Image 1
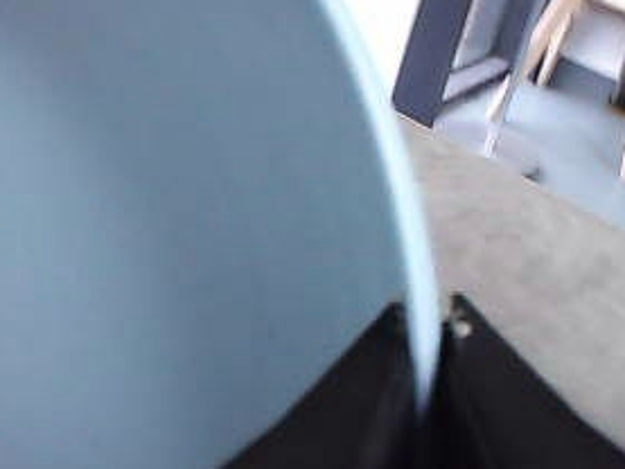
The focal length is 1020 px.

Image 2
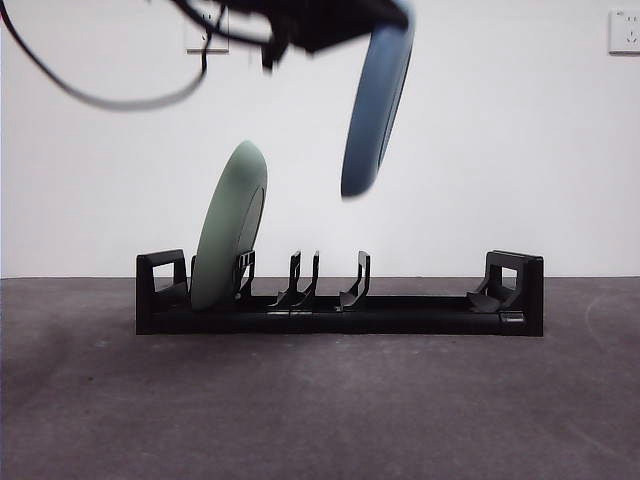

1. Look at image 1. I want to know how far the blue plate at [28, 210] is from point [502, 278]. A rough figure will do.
54cm.
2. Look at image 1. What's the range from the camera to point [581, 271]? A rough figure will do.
73cm.
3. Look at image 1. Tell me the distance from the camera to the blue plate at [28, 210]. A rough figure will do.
19cm.
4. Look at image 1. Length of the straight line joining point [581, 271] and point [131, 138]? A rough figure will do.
59cm.
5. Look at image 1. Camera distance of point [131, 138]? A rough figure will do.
18cm.
